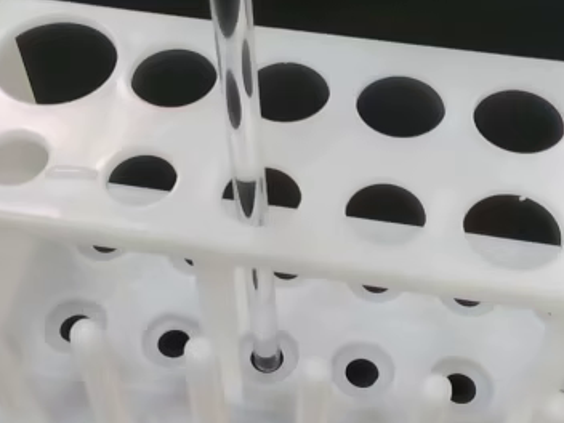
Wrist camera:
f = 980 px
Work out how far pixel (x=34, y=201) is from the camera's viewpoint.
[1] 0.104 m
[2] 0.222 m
2
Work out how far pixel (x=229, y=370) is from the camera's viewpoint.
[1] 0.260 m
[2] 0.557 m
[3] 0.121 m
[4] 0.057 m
1
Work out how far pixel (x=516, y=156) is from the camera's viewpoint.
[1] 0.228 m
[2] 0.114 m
1
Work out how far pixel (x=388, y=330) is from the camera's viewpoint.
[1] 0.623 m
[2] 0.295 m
2
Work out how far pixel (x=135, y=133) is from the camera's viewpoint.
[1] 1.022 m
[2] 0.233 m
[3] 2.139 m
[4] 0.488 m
2
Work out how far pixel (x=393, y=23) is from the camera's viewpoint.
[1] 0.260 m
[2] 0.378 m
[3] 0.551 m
2
